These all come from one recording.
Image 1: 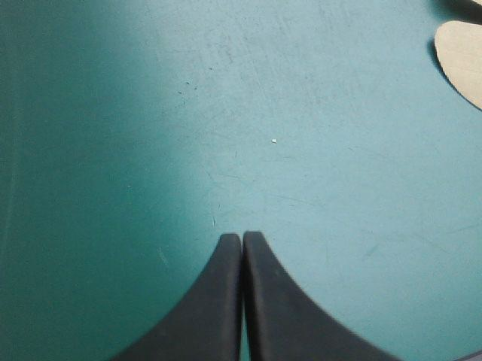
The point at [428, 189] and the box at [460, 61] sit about one hundred forty-nine millimetres from each other.
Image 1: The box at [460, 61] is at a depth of three hundred ninety-four millimetres.
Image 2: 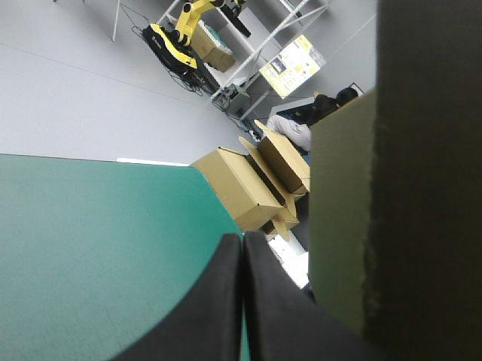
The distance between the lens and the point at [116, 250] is six hundred eighteen millimetres.
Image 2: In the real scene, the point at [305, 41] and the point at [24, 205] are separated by four thousand five hundred seventy millimetres, point to point.
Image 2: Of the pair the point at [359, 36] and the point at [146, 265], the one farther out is the point at [359, 36].
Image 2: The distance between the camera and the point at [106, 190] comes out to seven hundred millimetres.
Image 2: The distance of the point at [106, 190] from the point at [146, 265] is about one hundred sixty-four millimetres.
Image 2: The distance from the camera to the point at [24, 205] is five hundred forty-six millimetres.
